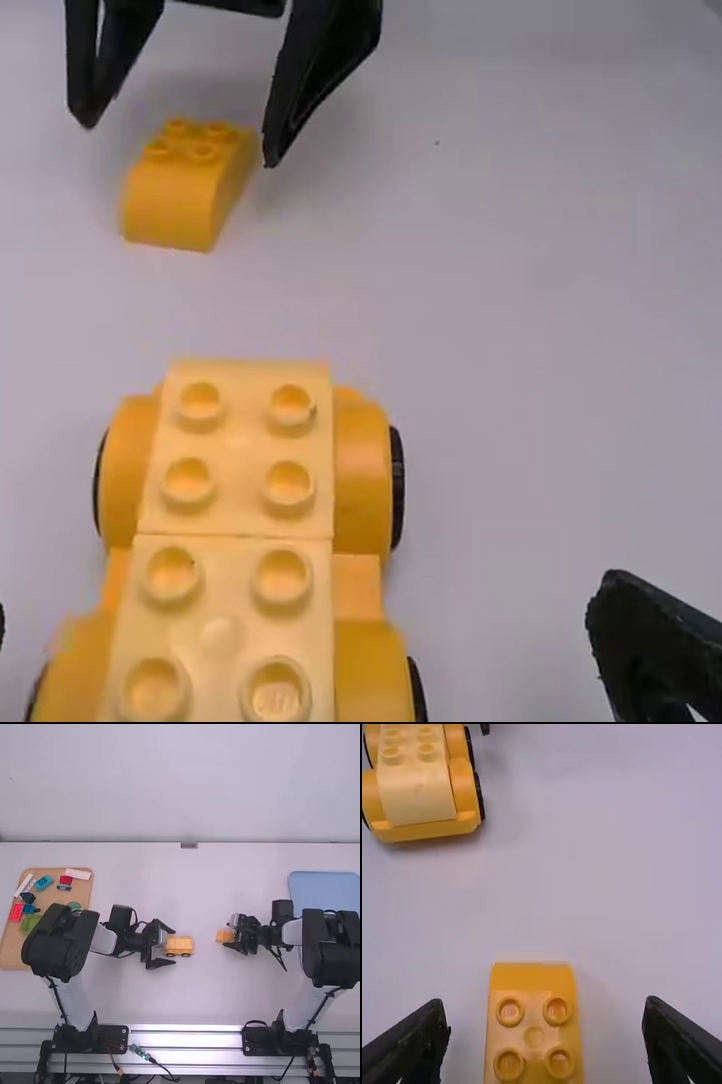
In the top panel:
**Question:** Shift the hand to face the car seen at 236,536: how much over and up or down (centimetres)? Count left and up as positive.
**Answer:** [+0.9, +0.8]

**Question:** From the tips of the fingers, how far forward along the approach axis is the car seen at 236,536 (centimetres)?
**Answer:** 0.7

